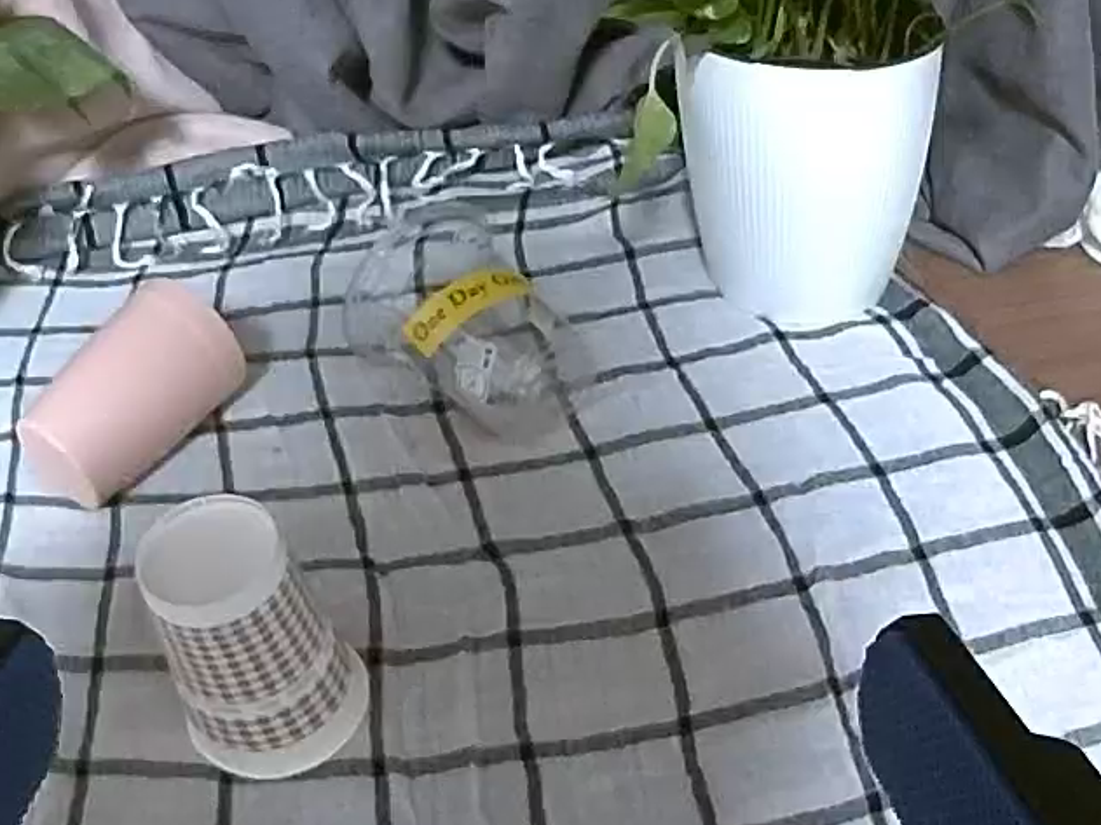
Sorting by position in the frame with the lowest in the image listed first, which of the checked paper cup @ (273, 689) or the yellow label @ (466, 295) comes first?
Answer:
the checked paper cup
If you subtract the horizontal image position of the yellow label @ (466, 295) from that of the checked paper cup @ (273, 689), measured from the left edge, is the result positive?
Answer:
no
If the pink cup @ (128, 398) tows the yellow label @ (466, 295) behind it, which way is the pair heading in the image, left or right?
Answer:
left
